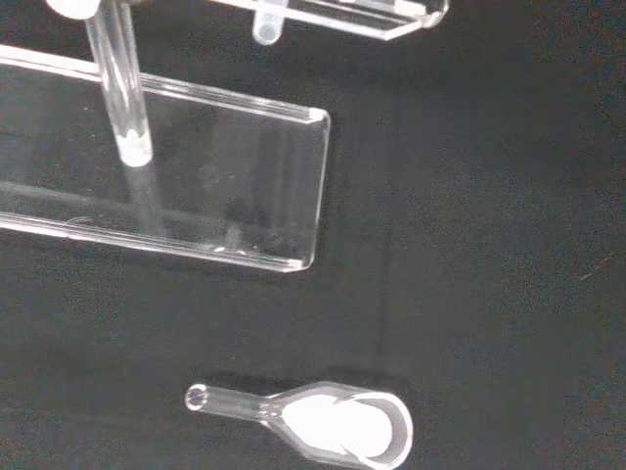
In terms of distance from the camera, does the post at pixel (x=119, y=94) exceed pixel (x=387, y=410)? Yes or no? no
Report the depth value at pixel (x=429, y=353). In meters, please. 0.314 meters
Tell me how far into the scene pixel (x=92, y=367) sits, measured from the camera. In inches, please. 11.0 inches
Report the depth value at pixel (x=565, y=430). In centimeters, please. 31.5 centimeters
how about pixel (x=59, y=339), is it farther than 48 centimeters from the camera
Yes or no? no
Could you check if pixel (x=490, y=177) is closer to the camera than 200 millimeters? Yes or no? no
